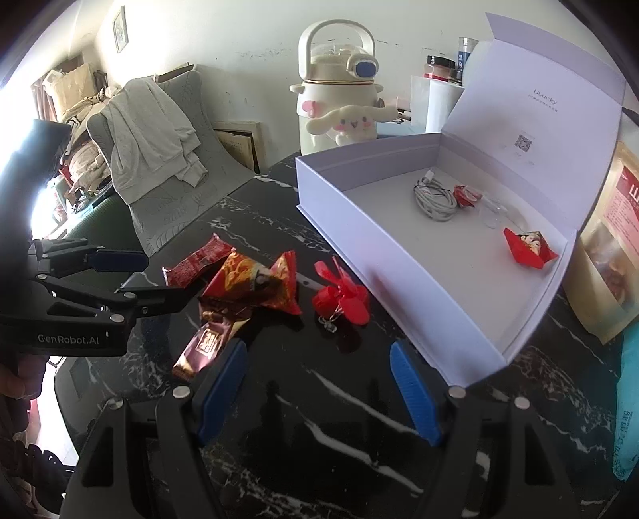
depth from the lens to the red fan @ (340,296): 0.156 meters
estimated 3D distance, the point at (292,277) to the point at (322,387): 0.077 meters
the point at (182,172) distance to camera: 0.680 meters
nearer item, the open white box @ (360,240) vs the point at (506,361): The point at (506,361)
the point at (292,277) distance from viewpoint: 0.172 meters
